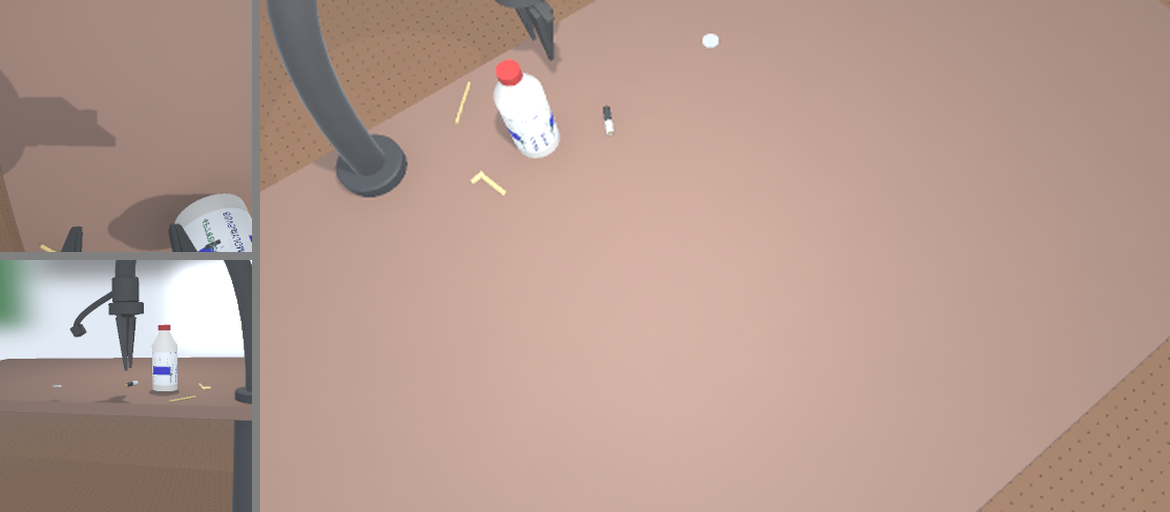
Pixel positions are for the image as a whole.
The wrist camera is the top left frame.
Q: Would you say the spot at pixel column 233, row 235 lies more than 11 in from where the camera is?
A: No
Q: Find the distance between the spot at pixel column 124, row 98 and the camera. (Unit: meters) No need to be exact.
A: I'd estimate 0.16 m.
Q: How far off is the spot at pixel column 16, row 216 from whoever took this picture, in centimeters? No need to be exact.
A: About 20 cm from the camera.
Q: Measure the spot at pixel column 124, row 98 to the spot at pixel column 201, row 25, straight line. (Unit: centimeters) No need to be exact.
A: Roughly 6 cm.
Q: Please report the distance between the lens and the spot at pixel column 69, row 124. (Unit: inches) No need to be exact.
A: Close to 6 in.
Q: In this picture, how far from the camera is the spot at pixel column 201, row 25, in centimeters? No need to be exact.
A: 14 cm from the camera.
